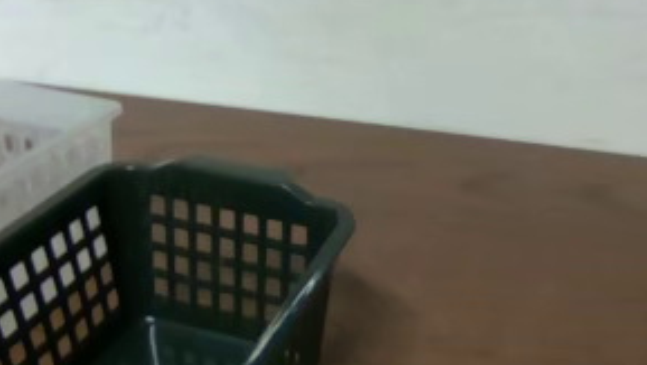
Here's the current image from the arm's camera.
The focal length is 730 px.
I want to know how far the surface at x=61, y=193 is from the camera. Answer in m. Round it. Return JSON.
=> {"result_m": 0.33}
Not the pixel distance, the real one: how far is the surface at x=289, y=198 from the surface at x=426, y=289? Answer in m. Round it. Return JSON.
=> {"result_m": 0.13}
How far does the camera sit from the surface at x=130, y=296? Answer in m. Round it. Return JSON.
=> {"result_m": 0.38}
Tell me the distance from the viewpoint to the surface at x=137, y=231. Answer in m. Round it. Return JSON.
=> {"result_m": 0.36}
